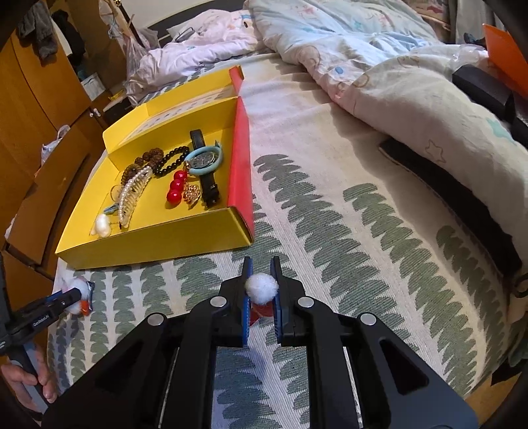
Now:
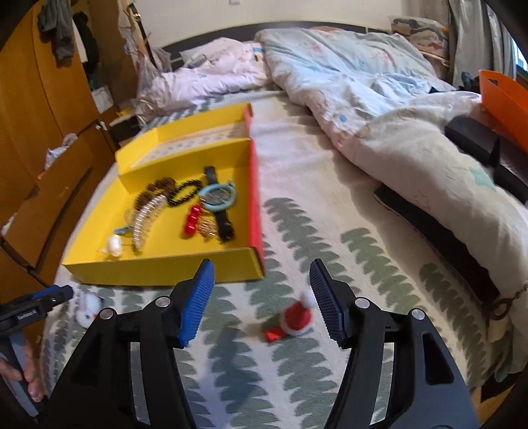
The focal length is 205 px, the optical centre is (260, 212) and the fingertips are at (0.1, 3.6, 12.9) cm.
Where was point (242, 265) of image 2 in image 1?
[226, 230]
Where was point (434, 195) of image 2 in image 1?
[449, 145]
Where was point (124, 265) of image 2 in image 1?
[109, 243]
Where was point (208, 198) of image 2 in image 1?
[193, 163]
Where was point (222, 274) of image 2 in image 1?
[206, 242]
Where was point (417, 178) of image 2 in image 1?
[428, 127]
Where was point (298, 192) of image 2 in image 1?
[293, 148]
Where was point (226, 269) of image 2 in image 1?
[210, 236]
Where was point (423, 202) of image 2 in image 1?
[437, 154]
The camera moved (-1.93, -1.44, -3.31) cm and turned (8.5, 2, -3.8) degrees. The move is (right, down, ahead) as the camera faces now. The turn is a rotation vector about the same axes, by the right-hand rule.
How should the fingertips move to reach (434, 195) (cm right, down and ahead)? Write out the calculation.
Match in image 1: (449, 145)
Lens distortion: too large to triangulate
Depth ≈ 18.1 cm
Right of the camera ≈ 21.1 cm
Down from the camera ≈ -2.0 cm
Offset = (right, down, depth) - fingertips = (21.1, -2.0, 18.1) - (0.1, 3.6, 12.9) = (21.0, -5.6, 5.2) cm
Between the fingers? no
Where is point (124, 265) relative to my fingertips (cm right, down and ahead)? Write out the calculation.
Match in image 1: (109, 243)
Lens distortion: too large to triangulate
Depth ≈ 19.7 cm
Right of the camera ≈ -16.0 cm
Down from the camera ≈ 6.3 cm
Offset = (right, down, depth) - fingertips = (-16.0, 6.3, 19.7) - (0.1, 3.6, 12.9) = (-16.1, 2.7, 6.8) cm
Between the fingers? no
